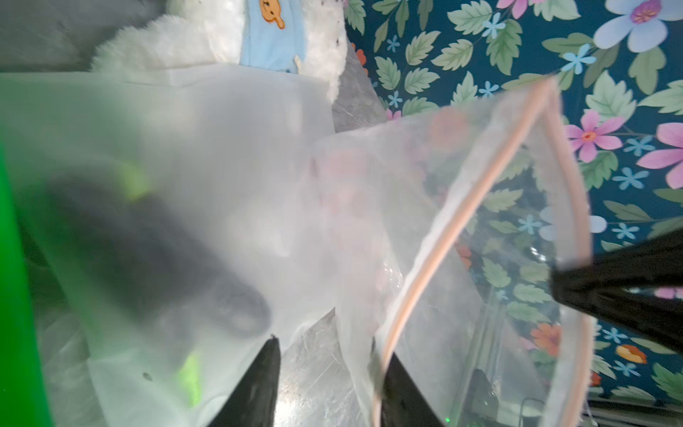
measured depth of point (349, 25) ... 0.562 meters
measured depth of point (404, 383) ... 0.069 meters
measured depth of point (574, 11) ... 0.352 meters
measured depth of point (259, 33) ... 0.240 meters
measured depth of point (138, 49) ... 0.164 meters
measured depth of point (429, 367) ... 0.358 meters
